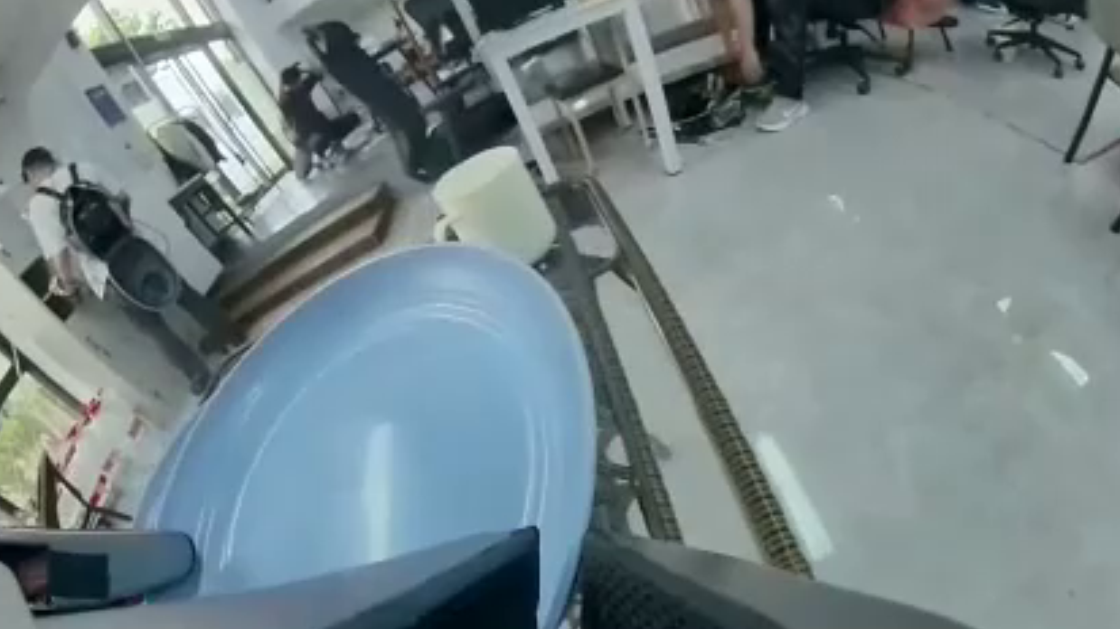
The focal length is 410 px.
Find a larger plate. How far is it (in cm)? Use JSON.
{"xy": [378, 440], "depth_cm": 16.7}
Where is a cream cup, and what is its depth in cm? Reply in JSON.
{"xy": [494, 201], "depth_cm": 32.6}
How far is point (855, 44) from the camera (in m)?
1.694
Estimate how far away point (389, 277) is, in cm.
17.6
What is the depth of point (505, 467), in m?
0.142
